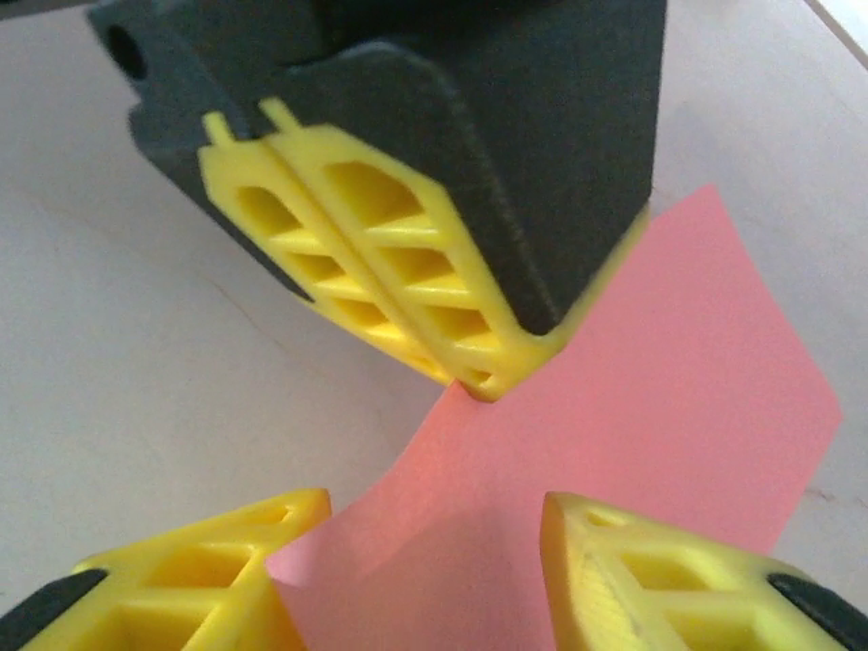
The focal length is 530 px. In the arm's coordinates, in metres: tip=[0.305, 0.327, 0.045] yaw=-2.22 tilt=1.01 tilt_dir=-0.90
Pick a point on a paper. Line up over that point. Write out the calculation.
Paper: pixel (685, 410)
Going straight down, the gripper lands at: (398, 530)
Gap right in the picture ≈ 0.096 m
Gap up in the picture ≈ 0.042 m
Picture right, in the arm's axes = (cos(yaw), sin(yaw)) = (cos(-2.22), sin(-2.22)) = (-0.605, -0.797)
Picture up, in the arm's axes = (-sin(yaw), cos(yaw)) = (0.797, -0.605)
Move = gap right * picture right + gap up * picture up = 0.096 * (-0.605, -0.797) + 0.042 * (0.797, -0.605) = (-0.025, -0.102) m
Goal = tip + move = (0.305, 0.327) + (-0.025, -0.102) = (0.280, 0.225) m
Distance to move = sqrt((-0.025)^2 + (-0.102)^2) = 0.105 m
Lined up to begin with (within 0.02 m)? 0.105 >= 0.02, so no
